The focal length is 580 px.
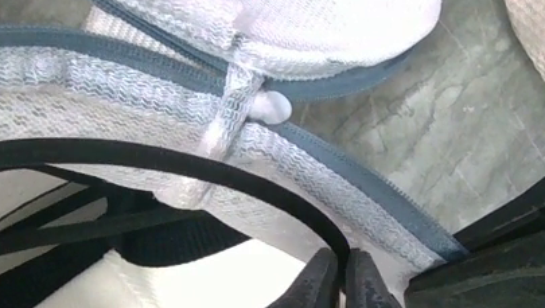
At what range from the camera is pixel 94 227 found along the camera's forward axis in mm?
197

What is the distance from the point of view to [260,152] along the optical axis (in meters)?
0.136

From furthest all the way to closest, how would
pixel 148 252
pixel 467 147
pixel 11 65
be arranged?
1. pixel 467 147
2. pixel 148 252
3. pixel 11 65

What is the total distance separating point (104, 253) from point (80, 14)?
8.8cm

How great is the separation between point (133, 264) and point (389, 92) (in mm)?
130

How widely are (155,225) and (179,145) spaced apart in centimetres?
7.0

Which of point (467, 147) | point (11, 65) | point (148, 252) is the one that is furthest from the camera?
point (467, 147)

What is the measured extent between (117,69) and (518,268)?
96 millimetres

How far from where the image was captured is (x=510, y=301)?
0.130 meters

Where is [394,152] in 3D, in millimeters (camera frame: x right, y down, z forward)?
(57, -1, 262)

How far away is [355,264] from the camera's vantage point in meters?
0.125

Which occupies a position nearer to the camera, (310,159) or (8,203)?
(310,159)

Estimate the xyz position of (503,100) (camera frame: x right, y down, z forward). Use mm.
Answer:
(114, -27, 275)

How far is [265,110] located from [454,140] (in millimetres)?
159

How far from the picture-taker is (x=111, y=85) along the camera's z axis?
0.426ft

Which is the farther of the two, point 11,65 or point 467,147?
point 467,147

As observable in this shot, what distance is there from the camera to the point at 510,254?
12.2 centimetres

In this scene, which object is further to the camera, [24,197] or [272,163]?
[24,197]

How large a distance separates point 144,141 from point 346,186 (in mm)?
47

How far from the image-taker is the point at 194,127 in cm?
13.3

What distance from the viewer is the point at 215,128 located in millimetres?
133

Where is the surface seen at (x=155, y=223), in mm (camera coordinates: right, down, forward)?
(-38, 24, 200)

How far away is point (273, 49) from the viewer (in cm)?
13.6
